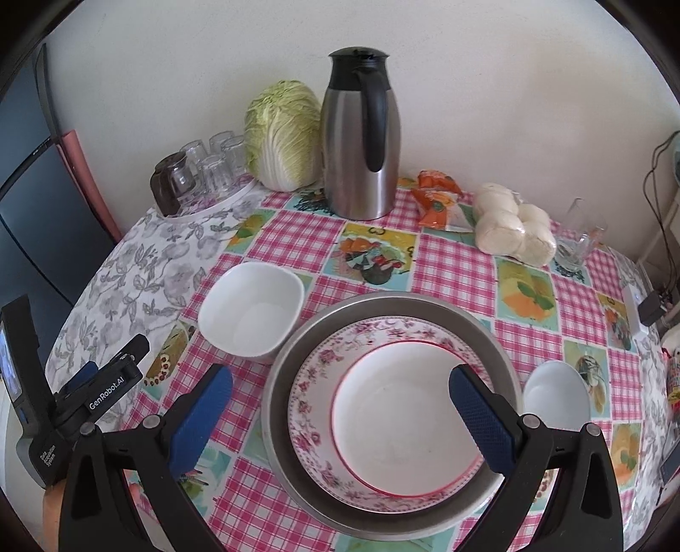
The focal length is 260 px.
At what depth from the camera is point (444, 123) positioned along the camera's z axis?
40.2 centimetres

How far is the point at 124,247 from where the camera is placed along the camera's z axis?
1.425ft

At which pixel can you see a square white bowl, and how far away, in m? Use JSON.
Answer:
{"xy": [250, 311], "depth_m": 0.322}

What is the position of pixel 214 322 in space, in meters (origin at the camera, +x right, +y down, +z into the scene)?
(-0.139, 0.034, 0.268)

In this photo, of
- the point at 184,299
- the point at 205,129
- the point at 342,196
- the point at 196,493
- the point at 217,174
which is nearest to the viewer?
the point at 196,493

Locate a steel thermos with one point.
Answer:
(361, 140)

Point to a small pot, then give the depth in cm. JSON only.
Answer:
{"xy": [180, 177], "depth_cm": 45.4}

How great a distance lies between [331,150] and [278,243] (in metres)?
0.17

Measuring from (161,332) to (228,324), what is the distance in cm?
12.6

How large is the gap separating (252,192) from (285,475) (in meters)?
0.50

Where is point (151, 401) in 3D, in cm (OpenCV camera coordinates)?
(-24.3, 14.2, 25.1)

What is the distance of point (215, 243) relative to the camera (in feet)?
1.34

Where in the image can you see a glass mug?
(579,246)

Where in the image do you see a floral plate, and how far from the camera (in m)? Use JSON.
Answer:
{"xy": [317, 412], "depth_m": 0.216}

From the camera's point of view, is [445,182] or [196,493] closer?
[196,493]

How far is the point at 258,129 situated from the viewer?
34.6 cm

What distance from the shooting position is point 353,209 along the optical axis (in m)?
0.41

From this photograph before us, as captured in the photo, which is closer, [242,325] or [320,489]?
[320,489]

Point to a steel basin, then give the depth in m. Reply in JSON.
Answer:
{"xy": [279, 381], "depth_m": 0.216}

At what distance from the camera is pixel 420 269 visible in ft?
1.16

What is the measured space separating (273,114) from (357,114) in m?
0.14

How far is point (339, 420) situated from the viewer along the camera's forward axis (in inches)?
6.38

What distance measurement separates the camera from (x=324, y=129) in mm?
329
